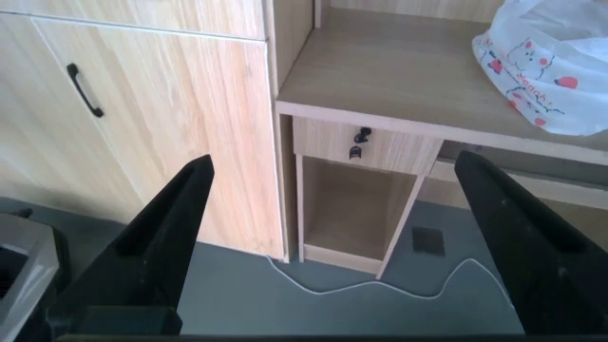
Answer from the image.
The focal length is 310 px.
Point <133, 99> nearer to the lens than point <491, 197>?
No
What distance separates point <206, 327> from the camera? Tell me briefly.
Somewhere near 36.1in.
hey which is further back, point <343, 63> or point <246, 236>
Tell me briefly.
The farther one is point <246, 236>.
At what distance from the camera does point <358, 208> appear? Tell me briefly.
It's 41.4in away.
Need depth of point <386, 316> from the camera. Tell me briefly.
That's 37.2in.
